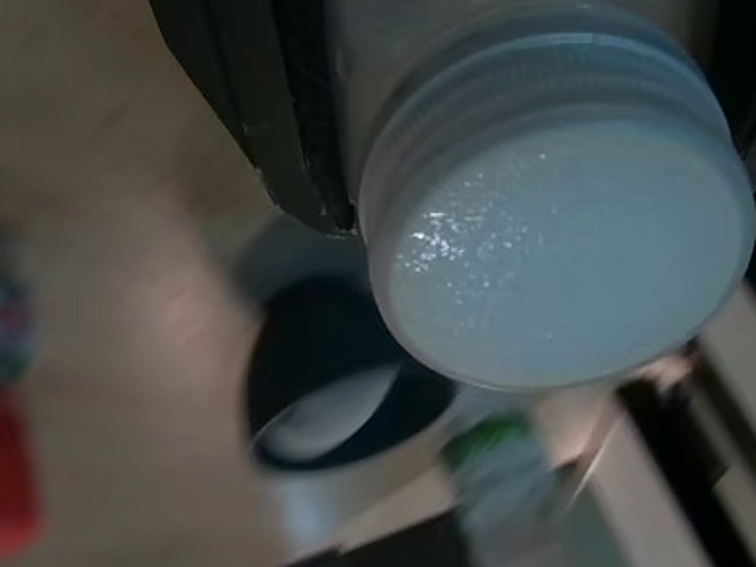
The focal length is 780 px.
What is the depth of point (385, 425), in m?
0.41
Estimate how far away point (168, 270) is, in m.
0.31
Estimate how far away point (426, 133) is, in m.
0.07
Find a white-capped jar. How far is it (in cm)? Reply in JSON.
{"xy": [546, 174], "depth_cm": 6.5}
